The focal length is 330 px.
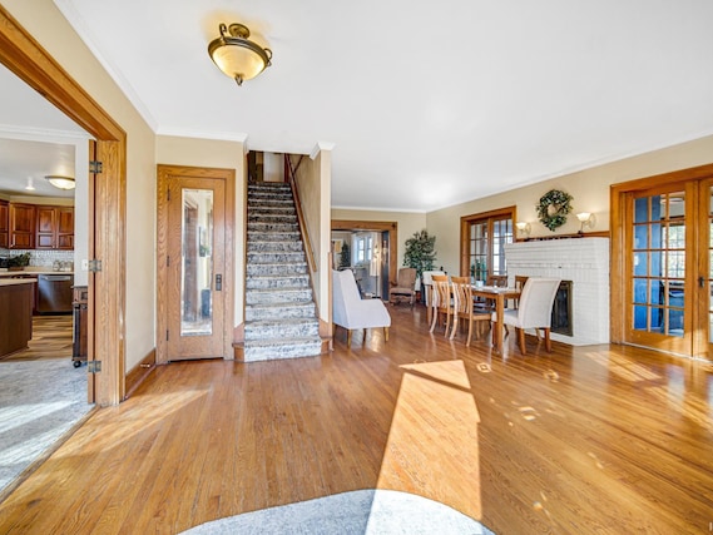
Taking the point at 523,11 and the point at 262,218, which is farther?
the point at 262,218

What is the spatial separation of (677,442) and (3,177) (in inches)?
343

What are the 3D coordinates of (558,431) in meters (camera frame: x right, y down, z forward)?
(1.31, 1.08, 2.27)

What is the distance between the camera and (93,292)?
2.44 meters

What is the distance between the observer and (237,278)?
12.2 feet

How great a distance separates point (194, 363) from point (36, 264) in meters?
5.99

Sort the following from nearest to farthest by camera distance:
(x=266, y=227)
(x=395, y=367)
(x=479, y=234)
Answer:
(x=395, y=367) → (x=266, y=227) → (x=479, y=234)

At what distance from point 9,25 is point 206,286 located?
2.61 metres

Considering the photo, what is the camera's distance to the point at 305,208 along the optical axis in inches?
208

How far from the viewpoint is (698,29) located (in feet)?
7.25

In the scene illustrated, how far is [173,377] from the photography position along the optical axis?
3.09 m

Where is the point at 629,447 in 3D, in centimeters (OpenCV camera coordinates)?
(163, 108, 209)

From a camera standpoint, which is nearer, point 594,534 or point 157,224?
point 594,534

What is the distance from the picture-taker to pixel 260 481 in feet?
5.45

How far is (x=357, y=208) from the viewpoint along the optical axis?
9.01 m

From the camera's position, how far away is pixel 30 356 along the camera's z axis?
371 cm

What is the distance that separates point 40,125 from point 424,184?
552 cm

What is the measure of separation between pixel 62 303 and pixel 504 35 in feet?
27.1

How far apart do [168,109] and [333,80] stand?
1679 millimetres

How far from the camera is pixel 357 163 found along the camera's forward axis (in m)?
5.14

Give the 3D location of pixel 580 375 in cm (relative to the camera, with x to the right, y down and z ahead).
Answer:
(221, 107, 343)

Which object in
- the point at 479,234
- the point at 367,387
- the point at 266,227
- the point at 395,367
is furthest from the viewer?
the point at 479,234

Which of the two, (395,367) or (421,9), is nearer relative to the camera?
(421,9)
